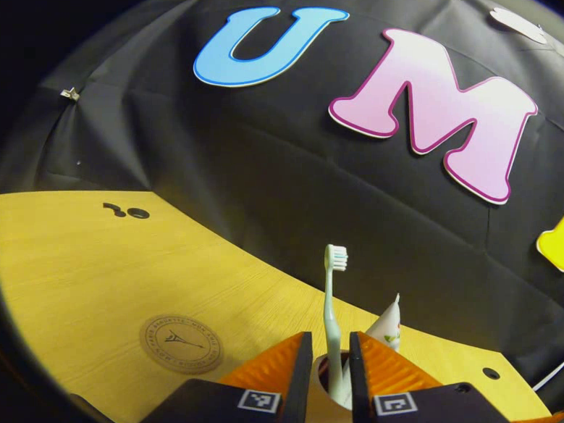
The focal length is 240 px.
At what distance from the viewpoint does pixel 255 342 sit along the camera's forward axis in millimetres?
254

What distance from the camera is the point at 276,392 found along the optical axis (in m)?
0.064

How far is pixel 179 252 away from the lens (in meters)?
0.408

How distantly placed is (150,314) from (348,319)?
33.9 centimetres

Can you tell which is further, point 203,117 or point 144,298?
point 203,117

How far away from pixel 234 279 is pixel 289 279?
133mm

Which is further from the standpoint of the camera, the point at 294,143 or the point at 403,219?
the point at 294,143

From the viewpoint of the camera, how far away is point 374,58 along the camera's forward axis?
1.007ft

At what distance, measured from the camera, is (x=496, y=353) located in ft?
0.908

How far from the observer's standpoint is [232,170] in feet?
1.567

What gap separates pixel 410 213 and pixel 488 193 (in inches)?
5.95

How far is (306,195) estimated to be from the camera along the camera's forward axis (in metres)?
0.416

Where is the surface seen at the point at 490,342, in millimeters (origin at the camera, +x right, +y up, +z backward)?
(469, -349, -289)

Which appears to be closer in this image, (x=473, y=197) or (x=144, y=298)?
(x=144, y=298)

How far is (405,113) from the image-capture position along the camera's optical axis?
0.308 meters

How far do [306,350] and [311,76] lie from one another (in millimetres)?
440

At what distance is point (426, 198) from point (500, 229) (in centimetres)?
16.4

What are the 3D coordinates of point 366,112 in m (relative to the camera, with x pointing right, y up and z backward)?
(0.128, 0.188, -0.331)

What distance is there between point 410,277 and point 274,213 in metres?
0.296

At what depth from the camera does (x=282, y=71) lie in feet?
1.205

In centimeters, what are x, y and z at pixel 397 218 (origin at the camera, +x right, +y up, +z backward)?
(19.2, -1.1, -35.1)
